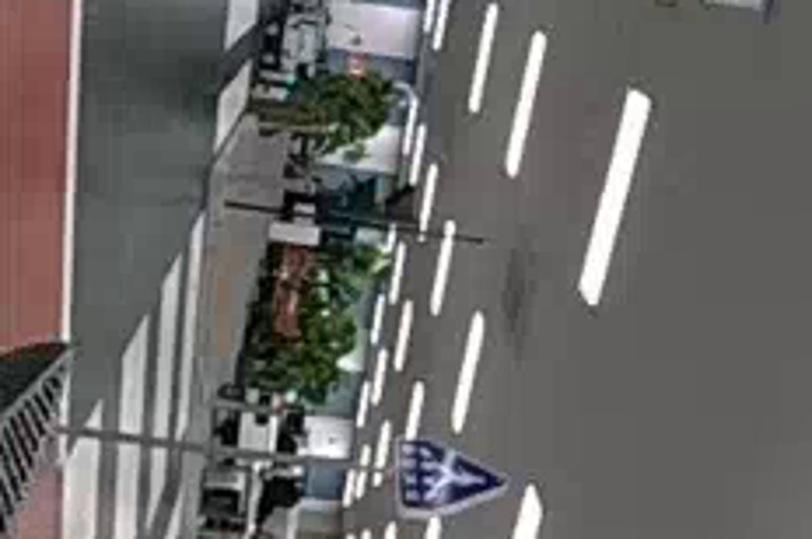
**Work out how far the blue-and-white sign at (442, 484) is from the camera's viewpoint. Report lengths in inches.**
132

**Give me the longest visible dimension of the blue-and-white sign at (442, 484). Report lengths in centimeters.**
48

